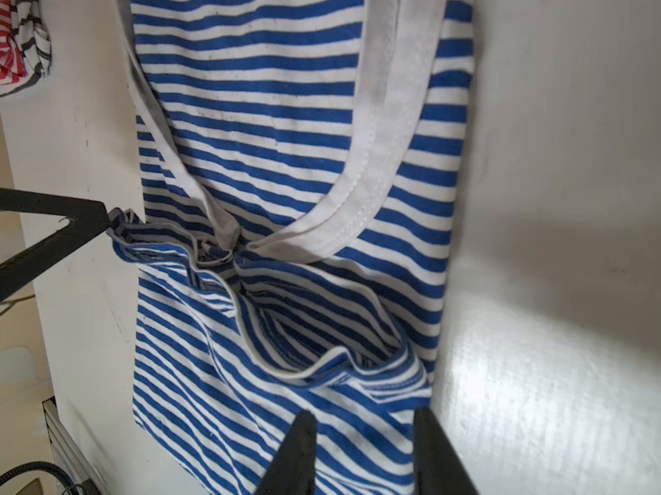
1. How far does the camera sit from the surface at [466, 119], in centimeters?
approx. 10.4 centimeters
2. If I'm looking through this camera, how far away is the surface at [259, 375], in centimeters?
approx. 17.6 centimeters
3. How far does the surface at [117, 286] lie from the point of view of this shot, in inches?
approx. 13.7 inches
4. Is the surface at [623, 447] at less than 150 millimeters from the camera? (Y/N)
Y
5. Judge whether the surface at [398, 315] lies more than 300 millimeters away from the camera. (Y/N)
N
